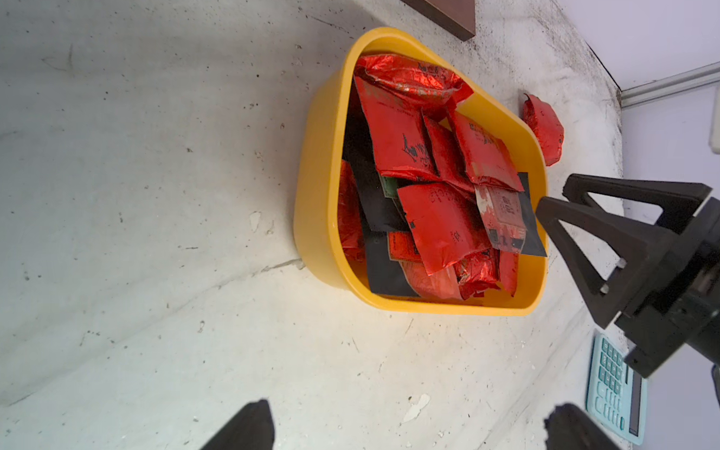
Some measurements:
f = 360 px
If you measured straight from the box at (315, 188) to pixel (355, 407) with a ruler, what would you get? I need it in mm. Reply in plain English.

About 156 mm.

